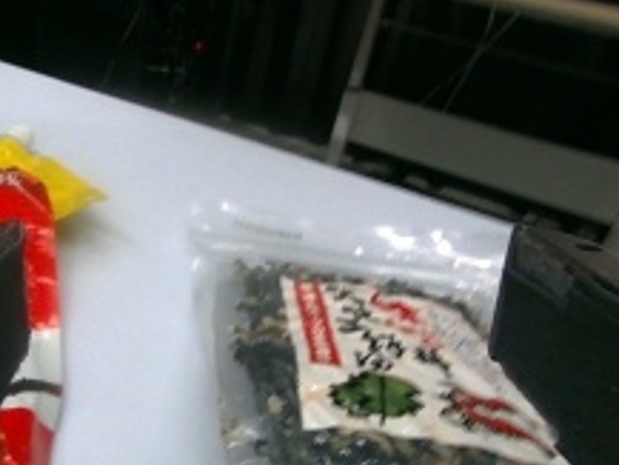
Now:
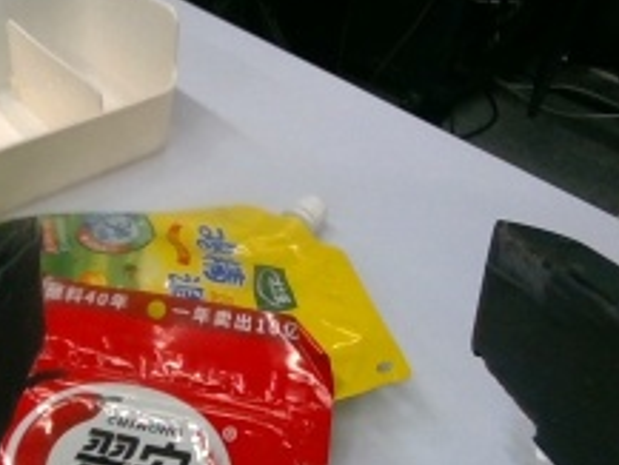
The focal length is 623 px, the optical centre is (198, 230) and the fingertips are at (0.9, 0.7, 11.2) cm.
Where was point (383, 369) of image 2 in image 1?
[87, 193]
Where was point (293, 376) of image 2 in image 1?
[22, 210]
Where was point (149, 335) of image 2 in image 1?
out of view
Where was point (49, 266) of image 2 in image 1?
out of view
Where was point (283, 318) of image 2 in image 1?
[8, 169]
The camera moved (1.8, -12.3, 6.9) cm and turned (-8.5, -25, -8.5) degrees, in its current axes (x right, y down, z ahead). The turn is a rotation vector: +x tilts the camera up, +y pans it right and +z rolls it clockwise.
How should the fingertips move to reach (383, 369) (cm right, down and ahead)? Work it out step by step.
Match in image 1: (87, 193)
Lens distortion: small
Corrected for the turn = (87, 193) rotated by (8.5, 25, 8.5) degrees = (378, 100)
Disparity in y = 100 - 369 = -269 px
Pixels from centre = 100 - 230 = -130 px
Depth = (focal length * move down - pixels from centre * move ahead) / disparity = (623 * (-12.3) - (-130) * 6.9) / (-269) = (-7662.9 - (-897)) / (-269) = -6765.9 / (-269) = 25.2 cm
Right of the camera = (x - centre x) * depth / focal length = (383 - 198) * 25.2 / 623 = 7.5 cm
Down from the camera = (y - centre y) * depth / focal length = (369 - 230) * 25.2 / 623 = 5.6 cm
From the fingertips = (right, down, depth) - fingertips = (7.5, 5.6, 25.2) - (0.9, 0.7, 11.2) = (6.6, 4.9, 14.0) cm
Would the fingertips close on that exact spot? no
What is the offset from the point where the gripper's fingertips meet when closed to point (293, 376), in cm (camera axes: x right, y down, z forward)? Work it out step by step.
Match in image 1: (22, 210)
Lens distortion: small
Corrected for the turn = (22, 210) rotated by (8.5, 25, 8.5) degrees = (310, 111)
Disparity in y = 111 - 376 = -265 px
Pixels from centre = 111 - 230 = -119 px
Depth = (focal length * move down - pixels from centre * move ahead) / disparity = (623 * (-12.3) - (-119) * 6.9) / (-265) = (-7662.9 - (-821.1)) / (-265) = -6841.8 / (-265) = 25.8 cm
Right of the camera = (x - centre x) * depth / focal length = (293 - 198) * 25.8 / 623 = 3.9 cm
Down from the camera = (y - centre y) * depth / focal length = (376 - 230) * 25.8 / 623 = 6.0 cm
From the fingertips = (right, down, depth) - fingertips = (3.9, 6.0, 25.8) - (0.9, 0.7, 11.2) = (3.0, 5.3, 14.6) cm
Would the fingertips close on that exact spot? no
